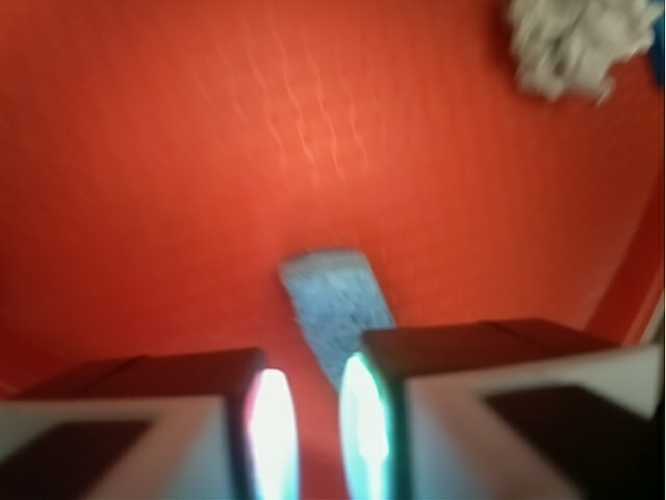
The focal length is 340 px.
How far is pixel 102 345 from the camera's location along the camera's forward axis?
0.11 metres

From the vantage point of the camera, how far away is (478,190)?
12.9 cm

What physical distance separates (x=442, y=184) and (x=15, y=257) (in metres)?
0.15

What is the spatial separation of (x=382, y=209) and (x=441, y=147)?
3.2 cm

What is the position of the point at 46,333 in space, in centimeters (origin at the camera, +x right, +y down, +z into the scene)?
(-8.9, 2.6, 10.7)

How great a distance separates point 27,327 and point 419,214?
0.461 ft

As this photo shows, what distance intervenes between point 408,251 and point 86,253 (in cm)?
11.0

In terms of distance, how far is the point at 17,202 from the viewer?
9.9 cm

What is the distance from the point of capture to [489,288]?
0.451 feet

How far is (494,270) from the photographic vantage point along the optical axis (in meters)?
0.14

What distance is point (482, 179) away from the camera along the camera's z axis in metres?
0.13

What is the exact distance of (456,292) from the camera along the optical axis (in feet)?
0.44

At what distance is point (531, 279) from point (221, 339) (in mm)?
127

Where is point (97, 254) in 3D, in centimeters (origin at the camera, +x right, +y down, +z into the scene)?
(-7.0, 0.0, 10.7)

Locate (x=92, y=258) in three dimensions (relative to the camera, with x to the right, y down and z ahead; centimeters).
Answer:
(-7.2, 0.1, 10.7)

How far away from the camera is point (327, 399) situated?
5.21 inches

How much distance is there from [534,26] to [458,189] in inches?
2.36

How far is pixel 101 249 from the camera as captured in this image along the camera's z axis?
107mm
